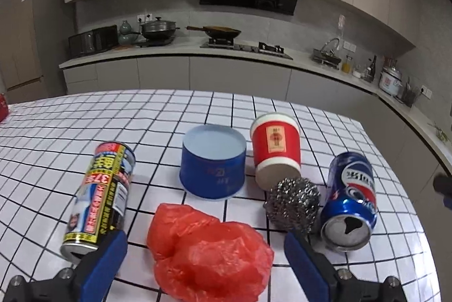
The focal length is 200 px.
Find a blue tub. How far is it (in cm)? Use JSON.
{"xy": [213, 165], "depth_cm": 19.5}
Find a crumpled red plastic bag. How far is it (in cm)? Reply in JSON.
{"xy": [211, 262], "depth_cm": 11.7}
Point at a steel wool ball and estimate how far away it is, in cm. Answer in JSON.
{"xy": [293, 203], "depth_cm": 16.1}
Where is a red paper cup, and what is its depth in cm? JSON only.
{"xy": [276, 151], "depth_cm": 20.0}
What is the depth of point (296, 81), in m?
1.292
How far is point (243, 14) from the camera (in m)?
1.394
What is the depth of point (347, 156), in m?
0.188
